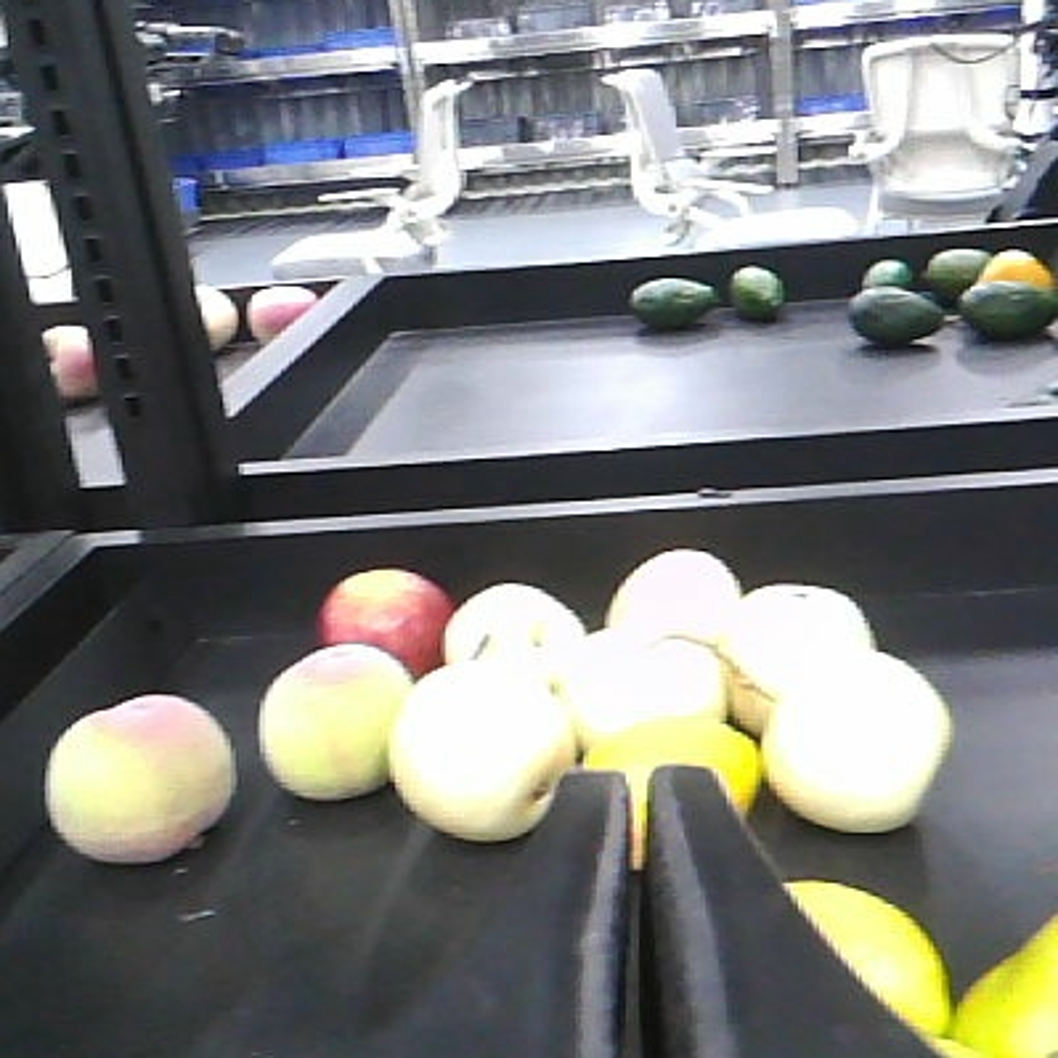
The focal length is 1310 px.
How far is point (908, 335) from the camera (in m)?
1.341
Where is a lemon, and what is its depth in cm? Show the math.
Pixel: (873, 934)
Edge pixels: (819, 881), (950, 1012)
Span in the image = √((950 - 819)² + (1012 - 881)²) = 185 px
Actual span ≈ 6.2 cm
Depth = focal length × actual span / span in the image = 1310 × 6.2 / 185 = 43.9 cm
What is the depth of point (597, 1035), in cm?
7.6
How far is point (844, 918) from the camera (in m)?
0.457
